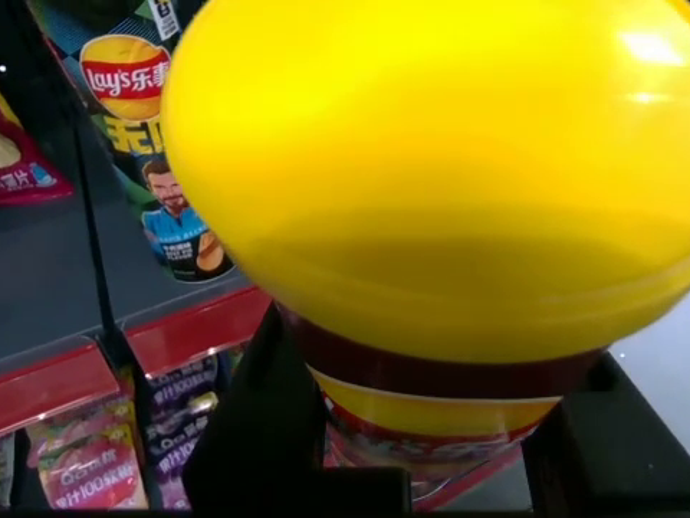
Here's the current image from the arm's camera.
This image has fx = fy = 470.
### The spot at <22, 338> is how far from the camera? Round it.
32 centimeters

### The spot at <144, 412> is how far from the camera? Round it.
70 centimeters

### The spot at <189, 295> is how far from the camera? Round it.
33 centimeters

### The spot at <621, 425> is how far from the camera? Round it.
7 centimeters

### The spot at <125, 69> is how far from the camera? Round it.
24 centimeters

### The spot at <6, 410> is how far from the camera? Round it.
31 centimeters

